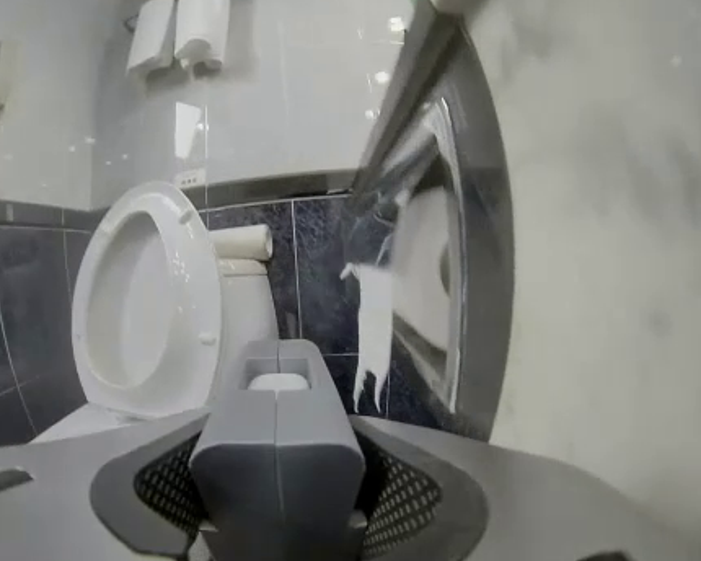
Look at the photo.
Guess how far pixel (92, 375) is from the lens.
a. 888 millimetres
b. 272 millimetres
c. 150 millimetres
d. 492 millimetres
b.
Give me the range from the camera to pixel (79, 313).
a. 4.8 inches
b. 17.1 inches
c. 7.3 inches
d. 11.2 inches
d.
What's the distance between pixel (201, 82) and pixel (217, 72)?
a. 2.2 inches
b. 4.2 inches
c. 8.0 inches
a.
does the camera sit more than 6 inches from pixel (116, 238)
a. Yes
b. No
a.
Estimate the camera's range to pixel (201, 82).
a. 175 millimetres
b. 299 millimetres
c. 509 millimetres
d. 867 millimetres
c.
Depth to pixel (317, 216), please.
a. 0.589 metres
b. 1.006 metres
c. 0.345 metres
a.
